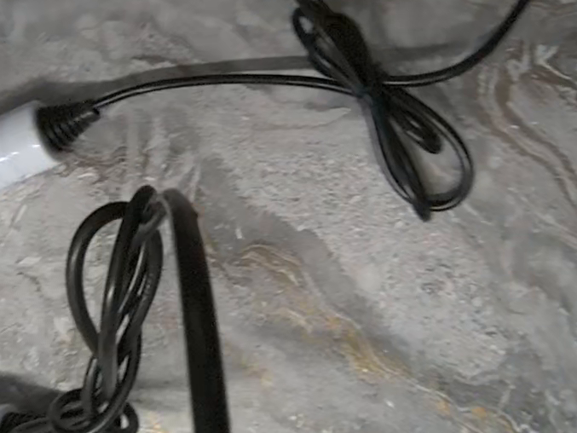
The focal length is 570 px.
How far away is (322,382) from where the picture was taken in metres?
0.278

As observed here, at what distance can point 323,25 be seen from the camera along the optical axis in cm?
25.8

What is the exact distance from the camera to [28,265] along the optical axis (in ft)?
1.024

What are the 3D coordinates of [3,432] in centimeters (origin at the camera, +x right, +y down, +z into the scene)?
(-15.0, 10.5, 28.8)

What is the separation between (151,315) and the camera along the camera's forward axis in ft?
0.969

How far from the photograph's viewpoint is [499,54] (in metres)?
0.262

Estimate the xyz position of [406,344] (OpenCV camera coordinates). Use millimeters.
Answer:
(52, 54, 269)

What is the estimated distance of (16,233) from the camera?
0.313 metres

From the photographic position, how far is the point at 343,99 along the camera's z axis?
0.906 feet

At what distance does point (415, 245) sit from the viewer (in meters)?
0.269

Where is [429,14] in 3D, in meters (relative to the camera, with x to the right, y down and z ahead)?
(0.063, -0.087, 0.268)

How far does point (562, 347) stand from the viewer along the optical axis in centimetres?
25.7

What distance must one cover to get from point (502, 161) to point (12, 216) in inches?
10.15

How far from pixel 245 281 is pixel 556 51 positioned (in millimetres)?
170

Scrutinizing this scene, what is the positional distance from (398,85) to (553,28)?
0.068 meters

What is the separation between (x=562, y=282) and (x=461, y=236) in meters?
0.044
